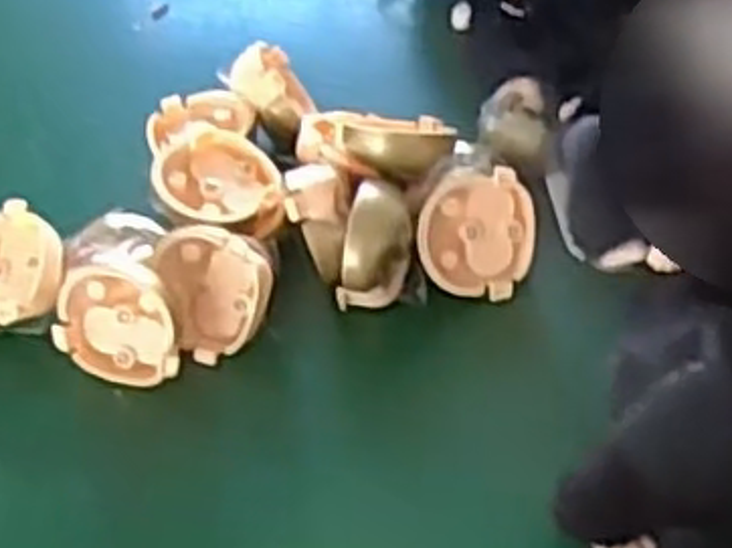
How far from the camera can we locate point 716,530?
38.1 cm

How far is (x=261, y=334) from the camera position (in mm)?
503

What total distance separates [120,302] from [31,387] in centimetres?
4.9

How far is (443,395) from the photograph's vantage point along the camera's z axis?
48.8cm

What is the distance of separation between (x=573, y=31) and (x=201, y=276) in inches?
7.04

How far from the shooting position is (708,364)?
1.249ft

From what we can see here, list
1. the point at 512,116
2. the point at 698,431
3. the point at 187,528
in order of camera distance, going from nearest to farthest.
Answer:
the point at 698,431
the point at 187,528
the point at 512,116

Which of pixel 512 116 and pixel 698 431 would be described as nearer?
pixel 698 431

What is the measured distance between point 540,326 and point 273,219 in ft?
0.382

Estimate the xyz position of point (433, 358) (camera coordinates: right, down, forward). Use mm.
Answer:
(27, 34, 496)

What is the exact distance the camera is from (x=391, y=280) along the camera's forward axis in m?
0.489

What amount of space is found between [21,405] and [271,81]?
0.554 ft

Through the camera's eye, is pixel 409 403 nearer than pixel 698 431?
No

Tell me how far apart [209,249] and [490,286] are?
112mm

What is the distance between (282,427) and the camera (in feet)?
1.591

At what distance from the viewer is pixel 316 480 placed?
471 mm

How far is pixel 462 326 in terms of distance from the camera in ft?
1.637

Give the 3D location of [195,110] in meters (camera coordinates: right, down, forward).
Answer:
(-0.076, -0.073, 0.575)

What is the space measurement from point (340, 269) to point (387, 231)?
0.024 metres

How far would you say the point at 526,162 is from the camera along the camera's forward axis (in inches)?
20.66

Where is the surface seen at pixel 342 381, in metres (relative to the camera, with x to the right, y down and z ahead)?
(-0.009, 0.043, 0.497)

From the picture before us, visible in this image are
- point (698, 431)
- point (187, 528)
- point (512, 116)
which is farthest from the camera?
point (512, 116)
